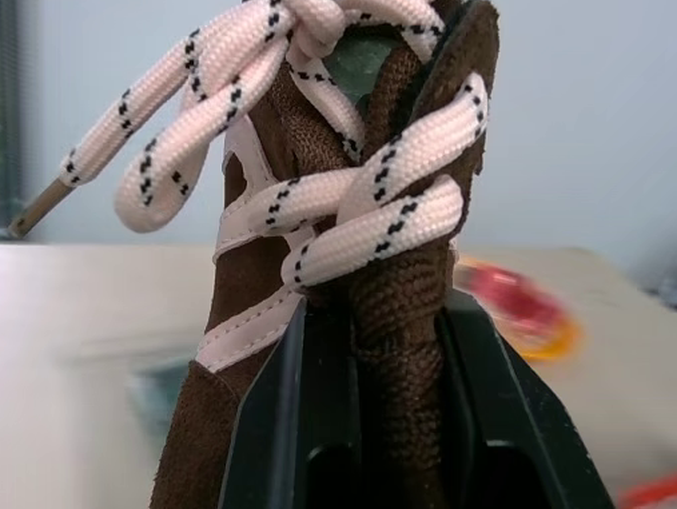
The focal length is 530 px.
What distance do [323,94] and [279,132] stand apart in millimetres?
11

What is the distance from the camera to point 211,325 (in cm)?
11.1

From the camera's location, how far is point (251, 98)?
7.7 centimetres

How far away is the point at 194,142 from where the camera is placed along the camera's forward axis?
74 millimetres

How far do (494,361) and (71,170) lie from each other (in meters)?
0.068

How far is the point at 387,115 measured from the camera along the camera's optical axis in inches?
3.12

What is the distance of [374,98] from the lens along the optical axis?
80mm

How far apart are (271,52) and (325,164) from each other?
0.73 inches

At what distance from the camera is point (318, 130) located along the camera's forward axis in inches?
3.48

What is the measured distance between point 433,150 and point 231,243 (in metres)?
0.053

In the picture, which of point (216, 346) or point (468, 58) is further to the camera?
point (216, 346)

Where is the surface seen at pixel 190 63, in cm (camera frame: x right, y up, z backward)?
(-2.2, 2.8, -7.8)

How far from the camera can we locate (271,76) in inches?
3.15

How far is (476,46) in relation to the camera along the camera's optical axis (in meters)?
0.076

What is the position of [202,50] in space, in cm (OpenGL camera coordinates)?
(-1.9, 2.9, -7.6)

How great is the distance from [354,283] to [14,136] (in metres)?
0.898

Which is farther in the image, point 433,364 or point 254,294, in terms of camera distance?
point 254,294

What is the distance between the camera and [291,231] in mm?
84

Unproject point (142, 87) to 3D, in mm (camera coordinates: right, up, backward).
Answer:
(-28, 24, -75)

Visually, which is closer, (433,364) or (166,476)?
(433,364)
